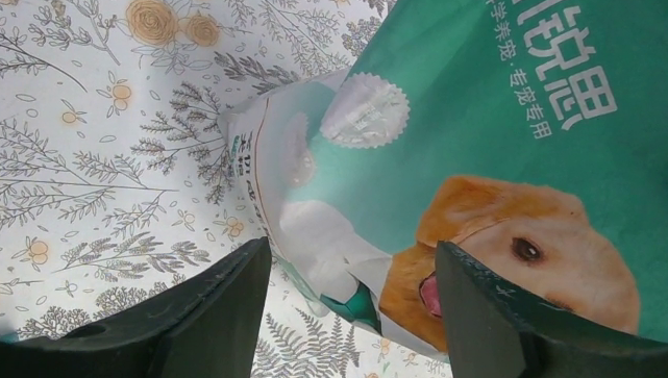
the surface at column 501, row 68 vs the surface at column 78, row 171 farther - the surface at column 78, row 171
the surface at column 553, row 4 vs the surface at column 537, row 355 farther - the surface at column 553, row 4
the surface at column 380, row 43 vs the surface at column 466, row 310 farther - the surface at column 380, row 43
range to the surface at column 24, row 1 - 33.3 cm
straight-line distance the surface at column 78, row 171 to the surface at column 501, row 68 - 31.6 cm
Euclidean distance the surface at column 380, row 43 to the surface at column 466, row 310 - 12.2 cm
